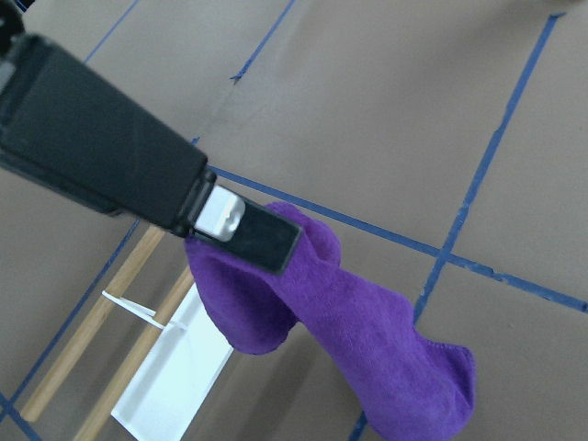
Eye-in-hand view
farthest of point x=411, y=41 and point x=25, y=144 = point x=411, y=41
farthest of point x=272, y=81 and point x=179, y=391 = point x=272, y=81
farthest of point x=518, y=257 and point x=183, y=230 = point x=518, y=257
